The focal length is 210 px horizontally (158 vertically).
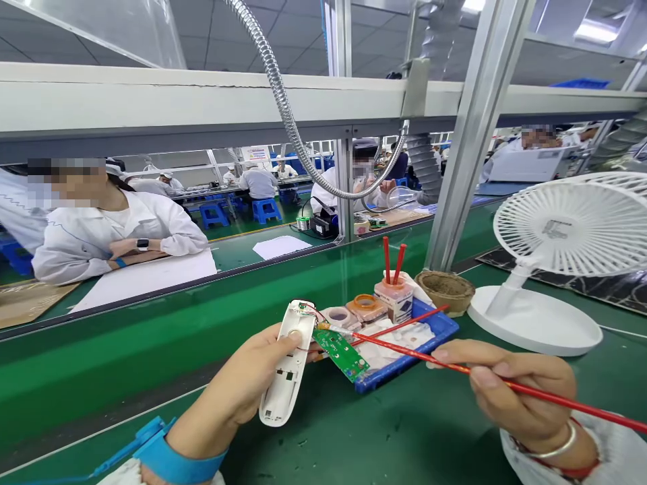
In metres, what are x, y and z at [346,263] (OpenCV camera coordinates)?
(0.092, 0.114, 0.897)

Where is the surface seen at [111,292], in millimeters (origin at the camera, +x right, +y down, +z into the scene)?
(-632, 199, 556)

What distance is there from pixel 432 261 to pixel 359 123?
514 millimetres

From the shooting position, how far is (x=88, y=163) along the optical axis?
567 millimetres

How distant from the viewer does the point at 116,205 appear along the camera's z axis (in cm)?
67.8

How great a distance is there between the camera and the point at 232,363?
0.621 feet

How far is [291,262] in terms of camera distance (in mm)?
662

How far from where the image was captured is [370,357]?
316 millimetres

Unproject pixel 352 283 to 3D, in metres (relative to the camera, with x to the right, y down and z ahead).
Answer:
(0.129, 0.257, 1.004)

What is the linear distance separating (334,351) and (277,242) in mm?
662

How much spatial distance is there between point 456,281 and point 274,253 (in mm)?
542

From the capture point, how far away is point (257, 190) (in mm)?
3399

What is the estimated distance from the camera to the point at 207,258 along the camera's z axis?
75.7cm

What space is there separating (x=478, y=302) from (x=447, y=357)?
12.47 inches

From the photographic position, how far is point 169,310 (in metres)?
0.49

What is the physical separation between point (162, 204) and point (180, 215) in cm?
8.3

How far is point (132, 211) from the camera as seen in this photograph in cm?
71.1
